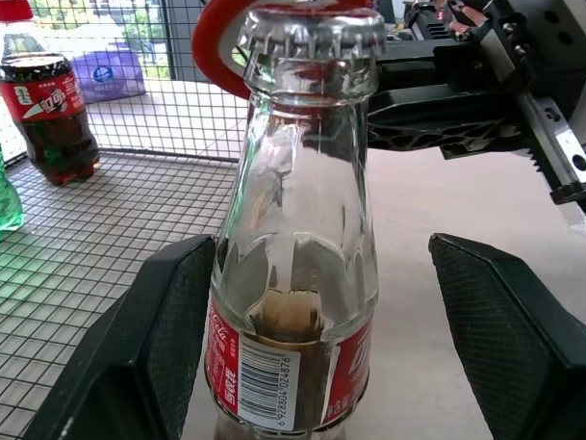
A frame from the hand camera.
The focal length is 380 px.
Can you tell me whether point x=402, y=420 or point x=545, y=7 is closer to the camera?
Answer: point x=545, y=7
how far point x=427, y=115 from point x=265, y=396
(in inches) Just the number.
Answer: 4.5
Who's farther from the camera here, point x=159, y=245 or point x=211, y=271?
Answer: point x=159, y=245
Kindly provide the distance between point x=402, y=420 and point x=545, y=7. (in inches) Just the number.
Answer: 7.2
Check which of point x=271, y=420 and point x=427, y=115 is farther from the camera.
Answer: point x=427, y=115
